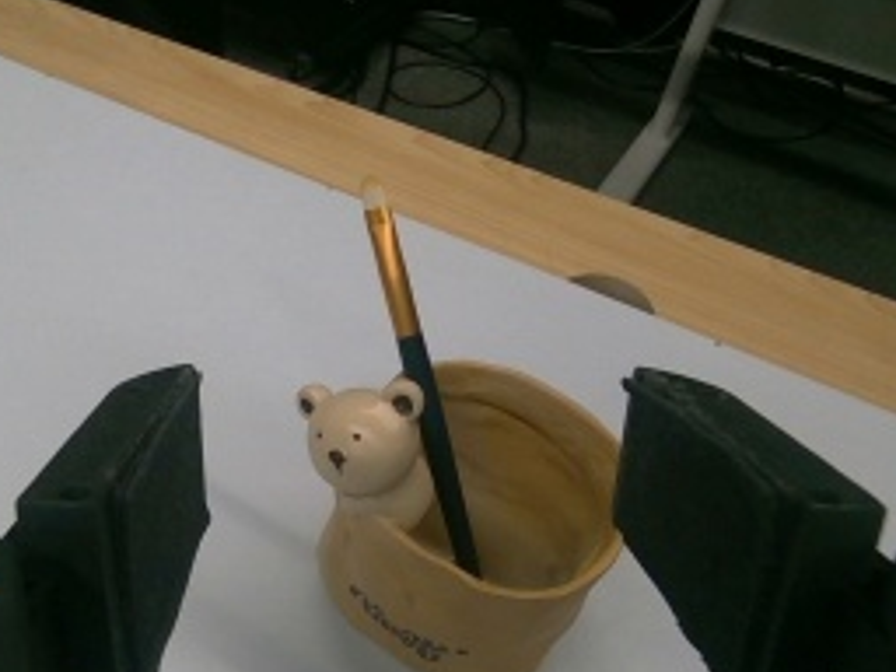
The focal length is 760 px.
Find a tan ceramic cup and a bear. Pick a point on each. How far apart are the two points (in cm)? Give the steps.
Tan ceramic cup: at (470, 628), depth ≈ 19.6 cm
Bear: at (365, 449), depth ≈ 17.8 cm
Offset in the image plane ≈ 5.5 cm
Depth offset = 19.6 - 17.8 = 1.8 cm
Straight-line distance = sqrt(offset in the image plane^2 + depth offset^2) = sqrt(5.5^2 + 1.8^2) = 5.8 cm
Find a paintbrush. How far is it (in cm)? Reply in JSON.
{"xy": [463, 544], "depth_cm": 23.3}
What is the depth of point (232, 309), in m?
0.341
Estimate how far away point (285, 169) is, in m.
0.437
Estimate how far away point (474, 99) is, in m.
1.774
